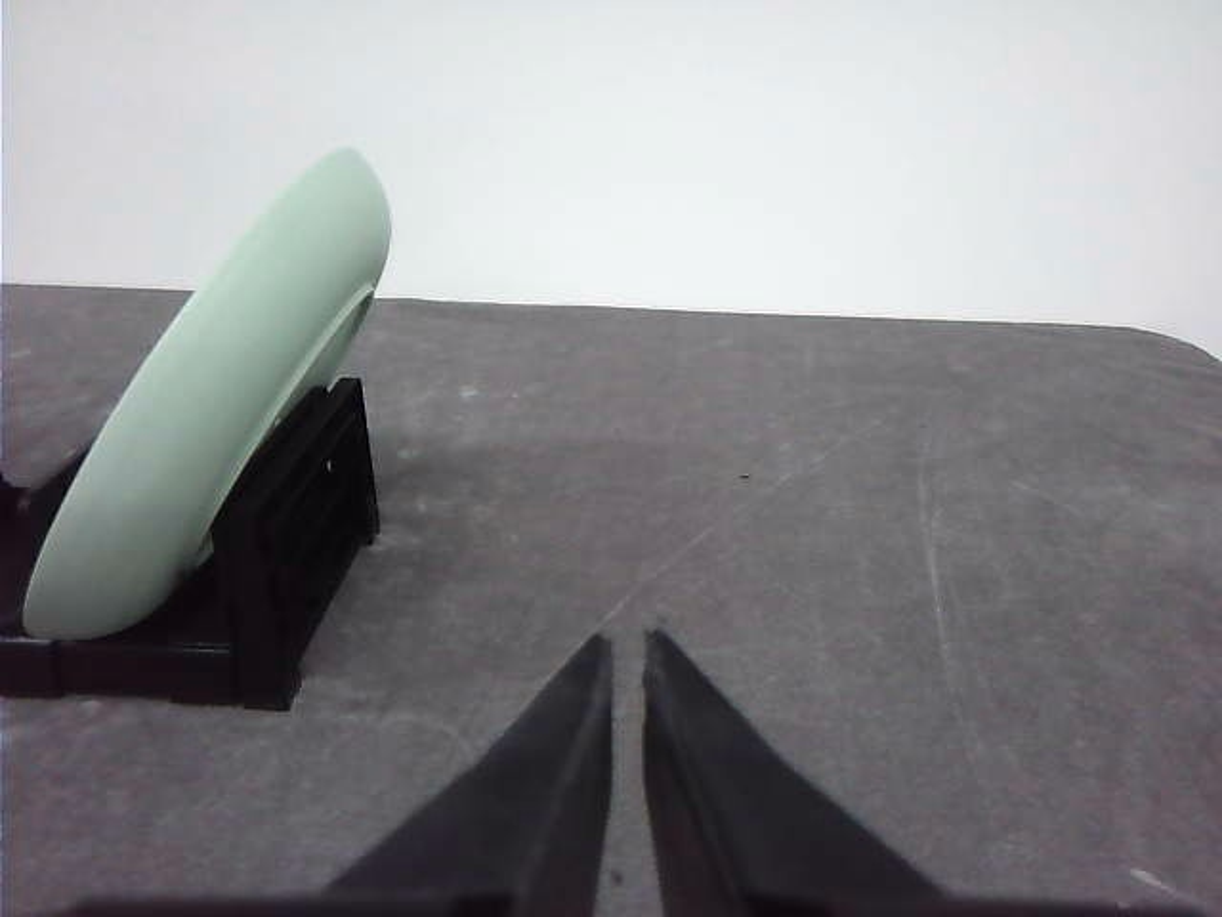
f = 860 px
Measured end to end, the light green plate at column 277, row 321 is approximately 17.3 centimetres.
